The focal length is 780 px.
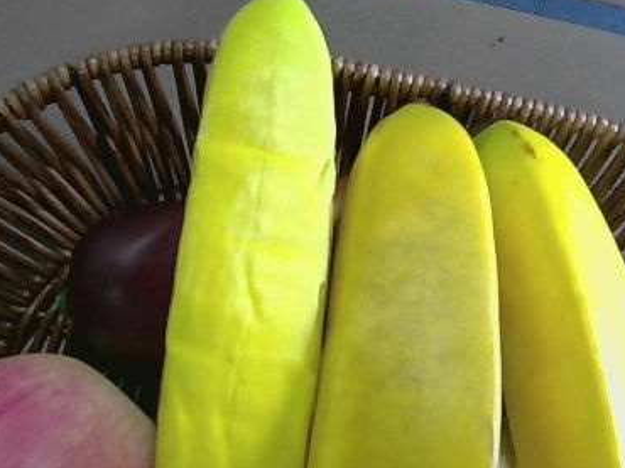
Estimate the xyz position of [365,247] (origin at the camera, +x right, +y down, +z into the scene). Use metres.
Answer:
(0.012, 0.003, 0.172)

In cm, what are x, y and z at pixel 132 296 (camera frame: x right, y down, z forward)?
(-4.7, 1.6, 20.1)

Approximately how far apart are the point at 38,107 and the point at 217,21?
7.8cm

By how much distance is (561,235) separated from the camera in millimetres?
184

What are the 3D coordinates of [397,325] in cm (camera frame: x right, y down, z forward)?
(1.8, 1.9, 16.3)

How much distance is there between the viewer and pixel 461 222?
0.175 m

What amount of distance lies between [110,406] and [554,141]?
5.73 inches

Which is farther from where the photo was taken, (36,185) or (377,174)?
(36,185)

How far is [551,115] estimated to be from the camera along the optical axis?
22.9 centimetres

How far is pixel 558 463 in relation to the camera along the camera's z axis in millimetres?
168

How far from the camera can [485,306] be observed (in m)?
0.166

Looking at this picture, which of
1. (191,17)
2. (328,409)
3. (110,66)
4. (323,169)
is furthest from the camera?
(191,17)

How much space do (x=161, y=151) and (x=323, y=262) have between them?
0.312 ft

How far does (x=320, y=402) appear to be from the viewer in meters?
0.160

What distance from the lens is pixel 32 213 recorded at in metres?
0.240

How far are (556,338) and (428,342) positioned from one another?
34 millimetres

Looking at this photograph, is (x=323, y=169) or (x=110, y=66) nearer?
(x=323, y=169)

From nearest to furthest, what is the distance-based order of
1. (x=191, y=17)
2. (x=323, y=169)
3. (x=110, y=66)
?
(x=323, y=169), (x=110, y=66), (x=191, y=17)

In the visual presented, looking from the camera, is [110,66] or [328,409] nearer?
[328,409]

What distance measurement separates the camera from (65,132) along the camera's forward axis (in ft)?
0.777

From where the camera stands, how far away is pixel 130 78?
0.227 m

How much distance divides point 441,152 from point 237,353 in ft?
0.223

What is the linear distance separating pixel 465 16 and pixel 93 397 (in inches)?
7.18
